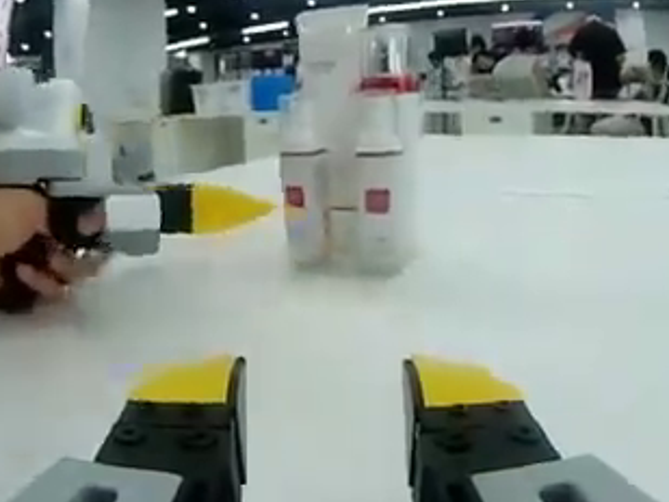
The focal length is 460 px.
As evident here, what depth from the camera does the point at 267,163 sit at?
2.649 feet

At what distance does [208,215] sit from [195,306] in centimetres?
6.6

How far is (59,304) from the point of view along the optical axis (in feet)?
0.939

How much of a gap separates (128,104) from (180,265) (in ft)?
14.845

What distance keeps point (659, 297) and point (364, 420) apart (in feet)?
0.677

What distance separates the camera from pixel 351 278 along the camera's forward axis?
1.079 ft

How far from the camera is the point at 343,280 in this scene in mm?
327

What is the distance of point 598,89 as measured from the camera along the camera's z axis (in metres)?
2.586

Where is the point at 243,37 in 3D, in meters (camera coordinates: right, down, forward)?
(-1.029, -2.364, 4.661)

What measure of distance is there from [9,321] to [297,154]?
234mm

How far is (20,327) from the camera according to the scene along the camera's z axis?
247 mm

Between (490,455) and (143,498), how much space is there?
0.059 m

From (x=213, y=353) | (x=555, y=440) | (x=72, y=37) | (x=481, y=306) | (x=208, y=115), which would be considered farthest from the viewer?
(x=72, y=37)

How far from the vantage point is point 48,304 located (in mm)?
285

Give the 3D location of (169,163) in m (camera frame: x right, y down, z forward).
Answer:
(-1.300, -0.661, 3.407)

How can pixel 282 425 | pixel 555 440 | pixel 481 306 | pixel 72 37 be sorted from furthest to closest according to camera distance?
pixel 72 37
pixel 481 306
pixel 282 425
pixel 555 440

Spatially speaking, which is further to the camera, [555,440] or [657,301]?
[657,301]

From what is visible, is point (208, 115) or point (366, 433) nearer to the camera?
point (366, 433)

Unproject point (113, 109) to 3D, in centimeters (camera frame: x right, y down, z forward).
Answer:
(-222.4, -134.6, 405.0)

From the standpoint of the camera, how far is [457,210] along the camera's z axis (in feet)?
1.566

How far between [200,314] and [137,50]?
4.813 metres

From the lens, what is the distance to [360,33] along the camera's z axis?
304 mm

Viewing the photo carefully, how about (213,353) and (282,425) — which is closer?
(282,425)
